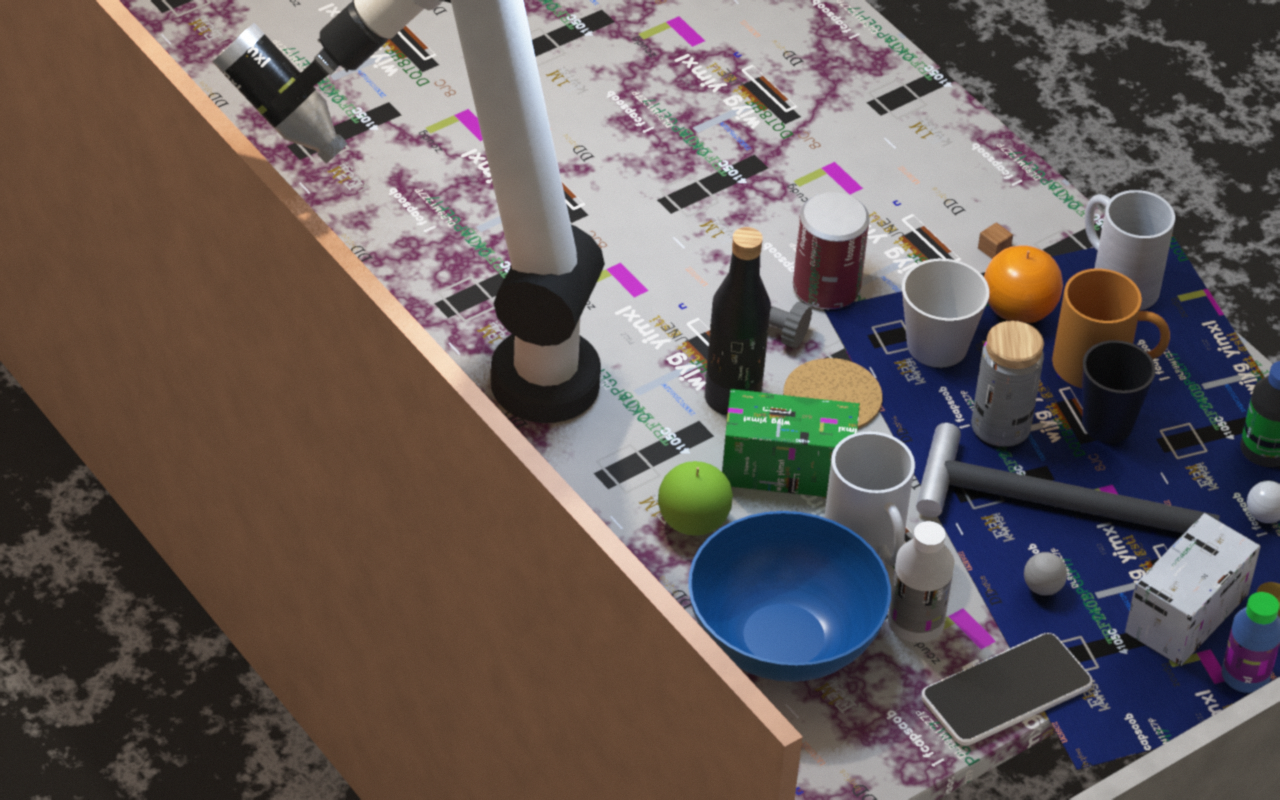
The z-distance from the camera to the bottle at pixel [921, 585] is 3.70 meters.
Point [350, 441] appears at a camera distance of 3.95 meters.
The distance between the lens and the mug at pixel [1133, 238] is 4.02 meters.
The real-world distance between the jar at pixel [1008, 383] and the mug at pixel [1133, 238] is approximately 0.26 meters.
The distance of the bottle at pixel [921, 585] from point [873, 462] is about 0.18 meters.
